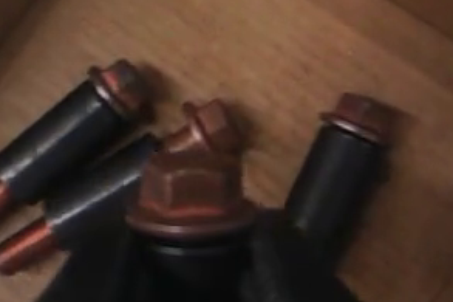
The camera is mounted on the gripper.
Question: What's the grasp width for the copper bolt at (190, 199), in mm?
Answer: 15 mm

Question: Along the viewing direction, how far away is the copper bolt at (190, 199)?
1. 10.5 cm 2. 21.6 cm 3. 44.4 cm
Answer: 1. 10.5 cm

